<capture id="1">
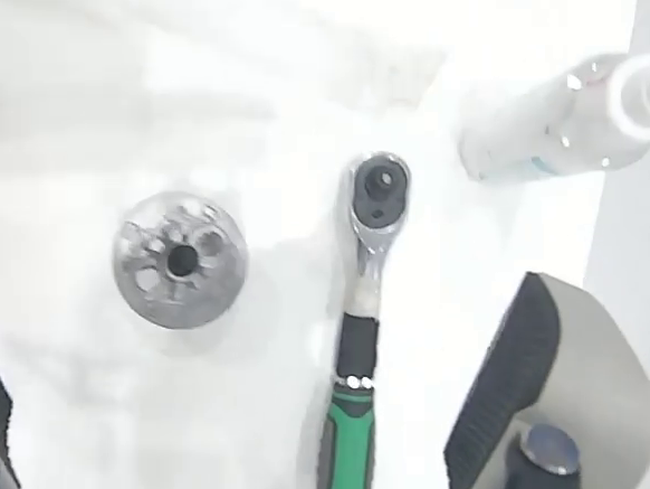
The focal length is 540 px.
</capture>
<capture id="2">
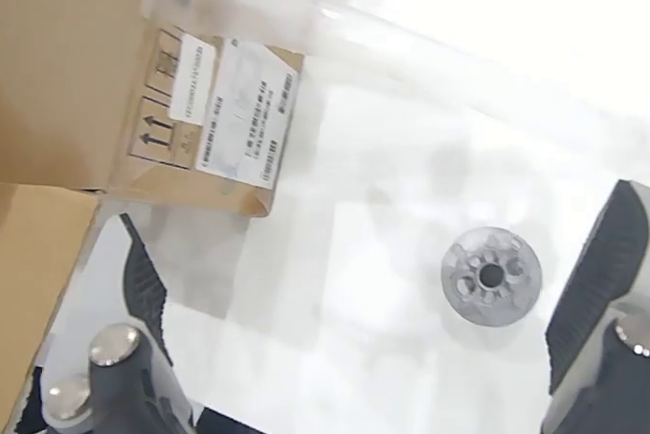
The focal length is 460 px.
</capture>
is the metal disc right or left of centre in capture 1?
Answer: left
